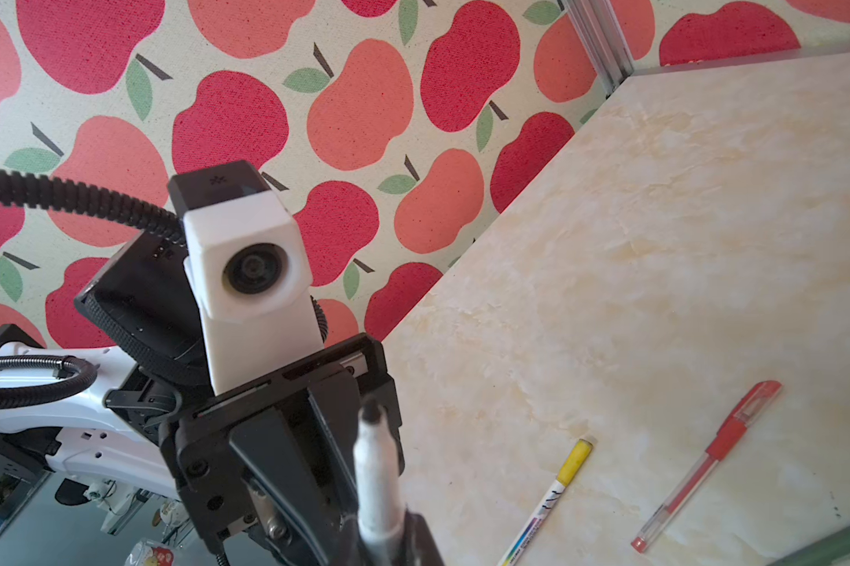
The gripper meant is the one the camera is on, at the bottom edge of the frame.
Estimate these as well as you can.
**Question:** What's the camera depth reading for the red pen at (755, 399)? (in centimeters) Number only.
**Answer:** 28.2

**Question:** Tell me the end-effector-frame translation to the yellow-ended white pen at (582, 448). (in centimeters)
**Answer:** right: 17.9 / down: 16.2 / forward: 20.0

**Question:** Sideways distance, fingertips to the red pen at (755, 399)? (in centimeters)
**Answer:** right: 27.3

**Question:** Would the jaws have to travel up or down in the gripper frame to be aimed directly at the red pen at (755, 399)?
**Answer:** down

